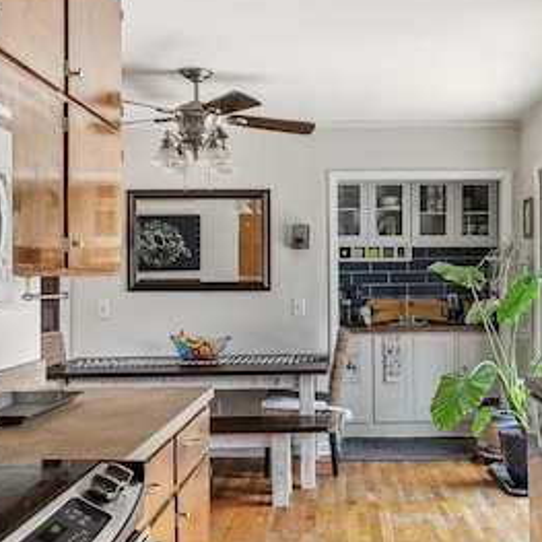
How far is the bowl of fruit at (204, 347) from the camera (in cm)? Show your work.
Endpoints: (170, 336), (229, 343)
Real size: about 37.6 cm
Size in the image = sqrt((229 - 170)^2 + (343 - 336)^2) = 59 px
Focal length: about 730 px
Distance from the camera = focal length * real size / size in the image = 730 * 37.6 / 59 = 465.2 cm
